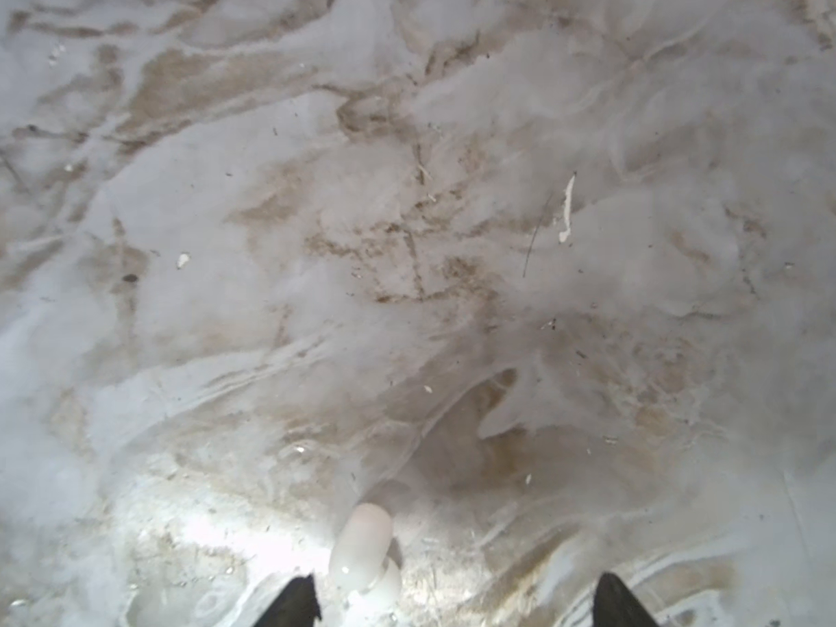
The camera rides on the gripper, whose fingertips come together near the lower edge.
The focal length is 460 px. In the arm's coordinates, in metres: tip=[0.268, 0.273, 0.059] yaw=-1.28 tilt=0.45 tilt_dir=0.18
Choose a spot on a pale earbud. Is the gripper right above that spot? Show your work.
Pale earbud: at (362, 548)
Spot straight below the gripper: (443, 513)
Offset right in the image: about -0.024 m
Offset up in the image: about -0.007 m
Image right, in the arm's axes = (cos(yaw), sin(yaw)) = (cos(-1.28), sin(-1.28)) = (0.287, -0.958)
Image up, in the arm's axes = (-sin(yaw), cos(yaw)) = (0.958, 0.287)
Move = offset right * image right + offset up * image up = -0.024 * (0.287, -0.958) + (-0.007) * (0.958, 0.287) = (-0.014, 0.021) m
Goal = tip + move = (0.268, 0.273) + (-0.014, 0.021) = (0.254, 0.294) m
Distance to move = sqrt((-0.014)^2 + 0.021^2) = 0.025 m
Lined up (within 0.02 m)? 0.025 >= 0.02, so no
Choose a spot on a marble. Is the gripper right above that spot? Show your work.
Marble: at (449, 216)
Spot straight below the gripper: (443, 513)
Offset right in the image: about 0.002 m
Offset up in the image: about 0.083 m
Image right, in the arm's axes = (cos(yaw), sin(yaw)) = (cos(-1.28), sin(-1.28)) = (0.287, -0.958)
Image up, in the arm's axes = (-sin(yaw), cos(yaw)) = (0.958, 0.287)
Move = offset right * image right + offset up * image up = 0.002 * (0.287, -0.958) + 0.083 * (0.958, 0.287) = (0.080, 0.022) m
Goal = tip + move = (0.268, 0.273) + (0.080, 0.022) = (0.348, 0.295) m
Distance to move = sqrt(0.080^2 + 0.022^2) = 0.083 m
Lined up (within 0.02 m)? 0.083 >= 0.02, so no
